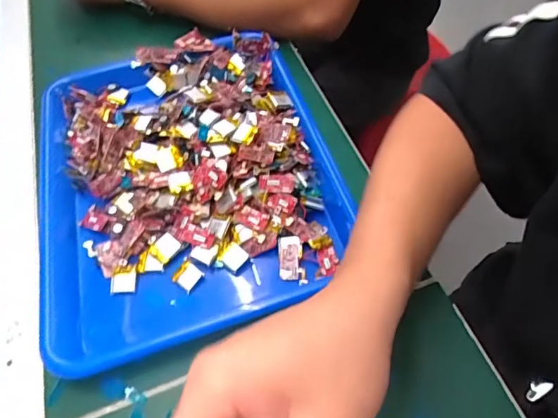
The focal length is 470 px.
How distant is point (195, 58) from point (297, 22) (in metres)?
0.123

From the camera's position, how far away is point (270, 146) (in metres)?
0.412

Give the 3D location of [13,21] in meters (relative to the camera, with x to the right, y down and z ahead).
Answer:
(-0.337, -0.240, 0.617)

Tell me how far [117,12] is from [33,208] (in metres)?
0.297

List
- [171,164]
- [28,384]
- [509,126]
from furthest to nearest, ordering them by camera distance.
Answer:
[171,164]
[28,384]
[509,126]

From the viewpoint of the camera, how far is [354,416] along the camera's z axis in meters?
0.193

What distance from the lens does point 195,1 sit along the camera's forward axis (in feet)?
1.822

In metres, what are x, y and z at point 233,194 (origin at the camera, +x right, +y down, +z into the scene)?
(-0.038, -0.012, 0.397)

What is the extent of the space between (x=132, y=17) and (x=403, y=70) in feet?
1.419

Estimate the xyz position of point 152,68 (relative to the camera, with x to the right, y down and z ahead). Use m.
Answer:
(-0.134, -0.151, 0.506)

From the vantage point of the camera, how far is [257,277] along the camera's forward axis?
0.372m

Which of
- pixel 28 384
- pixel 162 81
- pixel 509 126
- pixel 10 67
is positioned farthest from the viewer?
pixel 10 67

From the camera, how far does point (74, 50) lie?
59.7 cm

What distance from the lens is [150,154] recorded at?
42.3 centimetres

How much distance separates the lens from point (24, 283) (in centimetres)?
39.7

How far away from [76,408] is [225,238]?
15.9 cm

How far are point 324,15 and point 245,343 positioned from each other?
0.419 meters

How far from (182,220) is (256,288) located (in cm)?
8.8

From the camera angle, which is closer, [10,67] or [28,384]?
[28,384]

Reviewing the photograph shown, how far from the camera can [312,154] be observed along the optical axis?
420mm

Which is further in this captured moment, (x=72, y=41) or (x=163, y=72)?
(x=72, y=41)

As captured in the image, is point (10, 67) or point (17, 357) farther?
point (10, 67)

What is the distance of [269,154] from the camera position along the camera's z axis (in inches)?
15.90
